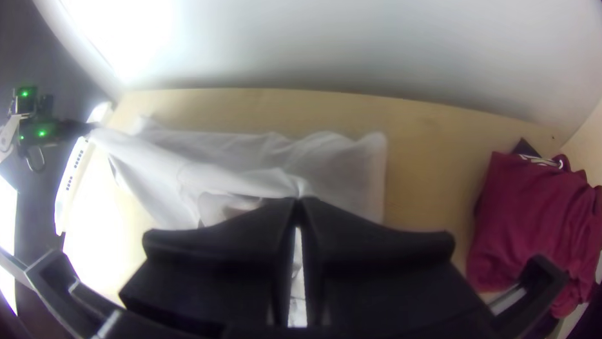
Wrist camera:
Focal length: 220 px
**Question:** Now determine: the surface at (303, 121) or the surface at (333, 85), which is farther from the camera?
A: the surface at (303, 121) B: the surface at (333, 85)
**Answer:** B: the surface at (333, 85)

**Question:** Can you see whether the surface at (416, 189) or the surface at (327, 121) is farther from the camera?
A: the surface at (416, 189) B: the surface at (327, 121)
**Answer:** B: the surface at (327, 121)

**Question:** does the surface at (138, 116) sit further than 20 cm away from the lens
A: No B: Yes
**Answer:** B: Yes

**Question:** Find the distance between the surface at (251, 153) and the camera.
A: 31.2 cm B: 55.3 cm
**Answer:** A: 31.2 cm

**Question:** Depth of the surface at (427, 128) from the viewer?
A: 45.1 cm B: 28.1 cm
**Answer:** B: 28.1 cm

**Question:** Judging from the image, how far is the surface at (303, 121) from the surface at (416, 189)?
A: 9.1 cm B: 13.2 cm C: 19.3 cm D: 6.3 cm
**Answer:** C: 19.3 cm

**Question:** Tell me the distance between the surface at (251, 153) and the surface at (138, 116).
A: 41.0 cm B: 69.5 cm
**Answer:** A: 41.0 cm

